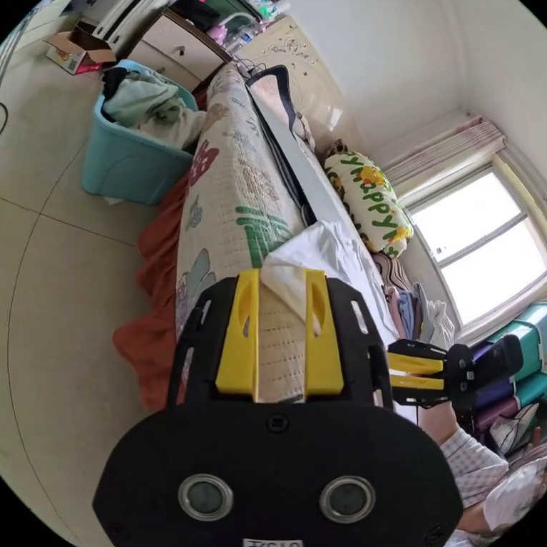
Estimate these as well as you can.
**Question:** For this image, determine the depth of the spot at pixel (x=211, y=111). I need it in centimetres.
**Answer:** 40.7 centimetres

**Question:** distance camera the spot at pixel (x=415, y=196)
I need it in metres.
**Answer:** 1.890 metres

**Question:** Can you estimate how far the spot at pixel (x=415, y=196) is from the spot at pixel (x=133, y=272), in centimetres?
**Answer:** 265.8 centimetres

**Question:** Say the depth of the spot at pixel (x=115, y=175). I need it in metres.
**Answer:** 0.431 metres

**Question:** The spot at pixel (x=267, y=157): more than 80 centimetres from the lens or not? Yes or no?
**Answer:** no

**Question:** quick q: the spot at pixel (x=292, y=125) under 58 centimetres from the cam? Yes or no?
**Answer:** no

